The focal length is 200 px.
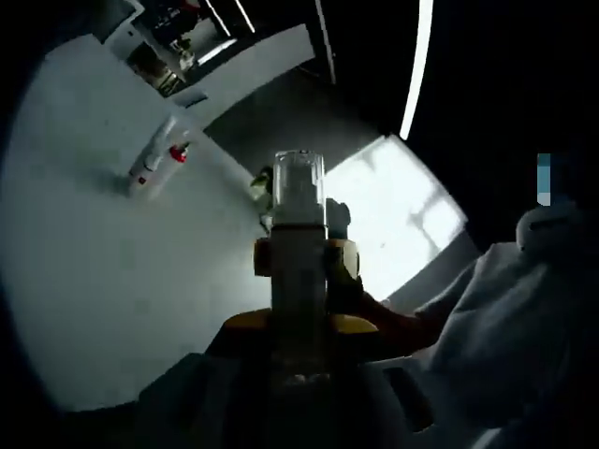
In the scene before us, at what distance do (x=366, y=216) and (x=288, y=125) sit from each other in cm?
183.7

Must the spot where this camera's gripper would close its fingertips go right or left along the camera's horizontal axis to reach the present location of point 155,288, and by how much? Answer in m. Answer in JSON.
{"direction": "left", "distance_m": 0.230}

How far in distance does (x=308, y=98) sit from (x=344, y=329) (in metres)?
3.59

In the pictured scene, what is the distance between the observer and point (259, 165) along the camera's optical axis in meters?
2.83

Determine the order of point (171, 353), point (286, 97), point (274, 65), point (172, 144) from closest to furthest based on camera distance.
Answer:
point (171, 353) < point (172, 144) < point (274, 65) < point (286, 97)

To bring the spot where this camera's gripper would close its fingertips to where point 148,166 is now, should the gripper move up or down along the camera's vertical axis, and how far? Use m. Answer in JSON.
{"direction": "up", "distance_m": 0.153}

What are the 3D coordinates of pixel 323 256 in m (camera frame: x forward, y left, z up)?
(0.101, -0.010, -0.017)

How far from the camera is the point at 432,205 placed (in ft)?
7.36

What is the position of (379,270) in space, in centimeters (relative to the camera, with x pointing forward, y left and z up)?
(226.6, -93.4, -57.3)

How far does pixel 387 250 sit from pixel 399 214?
0.48m

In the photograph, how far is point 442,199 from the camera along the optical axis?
221.9 cm

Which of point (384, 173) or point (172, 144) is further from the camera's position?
point (384, 173)

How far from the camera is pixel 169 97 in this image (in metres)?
1.10

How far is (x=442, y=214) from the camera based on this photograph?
2183 mm

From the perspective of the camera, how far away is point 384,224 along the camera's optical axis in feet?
7.76

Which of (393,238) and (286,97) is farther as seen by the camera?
(286,97)

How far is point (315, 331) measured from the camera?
9.3 cm

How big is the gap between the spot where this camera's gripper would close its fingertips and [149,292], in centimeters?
25.5

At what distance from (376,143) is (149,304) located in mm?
2990

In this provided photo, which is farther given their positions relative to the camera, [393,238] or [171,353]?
[393,238]

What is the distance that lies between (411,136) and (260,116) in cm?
248.6

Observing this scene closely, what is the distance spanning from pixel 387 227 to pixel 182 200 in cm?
234.3

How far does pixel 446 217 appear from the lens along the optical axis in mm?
2156

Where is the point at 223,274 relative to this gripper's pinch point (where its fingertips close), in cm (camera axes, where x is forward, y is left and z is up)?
(31.7, 19.0, -7.1)

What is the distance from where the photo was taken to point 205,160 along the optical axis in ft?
2.67

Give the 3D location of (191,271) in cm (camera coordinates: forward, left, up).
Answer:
(34.4, 22.3, -9.5)

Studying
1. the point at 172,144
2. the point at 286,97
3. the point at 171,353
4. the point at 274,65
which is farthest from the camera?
the point at 286,97
